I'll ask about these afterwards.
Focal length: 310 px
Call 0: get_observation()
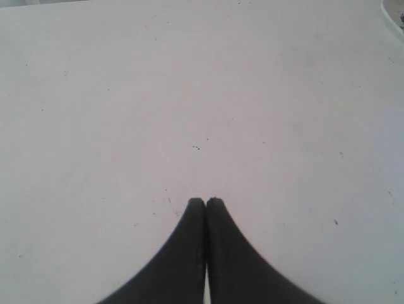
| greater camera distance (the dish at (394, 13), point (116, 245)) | dish at (394, 13) |
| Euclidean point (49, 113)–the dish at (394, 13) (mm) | 512 |
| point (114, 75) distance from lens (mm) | 434 |
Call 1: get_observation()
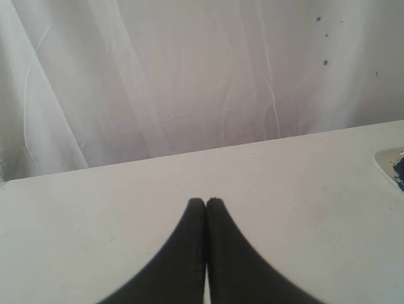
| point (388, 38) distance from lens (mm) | 714 |
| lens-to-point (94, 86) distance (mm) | 808 |
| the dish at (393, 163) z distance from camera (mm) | 557 |
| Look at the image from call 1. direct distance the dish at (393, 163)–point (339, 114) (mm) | 270 |
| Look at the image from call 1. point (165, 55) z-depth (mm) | 762 |
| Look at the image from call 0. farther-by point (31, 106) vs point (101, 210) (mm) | 122 |
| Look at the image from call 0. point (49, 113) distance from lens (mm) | 386 |
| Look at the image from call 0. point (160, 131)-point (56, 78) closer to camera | point (160, 131) |
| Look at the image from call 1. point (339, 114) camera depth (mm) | 804 |
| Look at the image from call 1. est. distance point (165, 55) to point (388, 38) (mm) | 516 |
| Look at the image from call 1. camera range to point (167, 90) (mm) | 802 |
